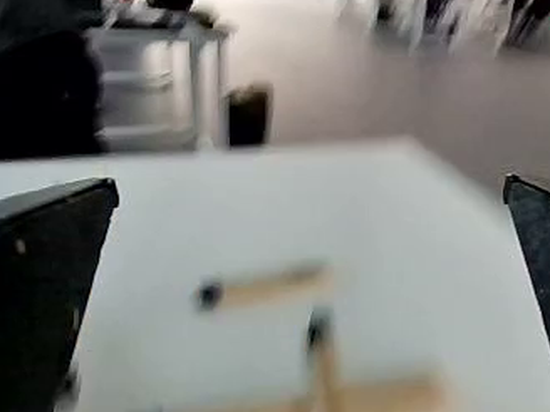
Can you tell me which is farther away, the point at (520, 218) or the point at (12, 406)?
the point at (520, 218)

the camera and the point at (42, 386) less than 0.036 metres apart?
no

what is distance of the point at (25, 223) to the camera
about 0.07 metres

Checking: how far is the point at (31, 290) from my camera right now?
about 0.07 metres

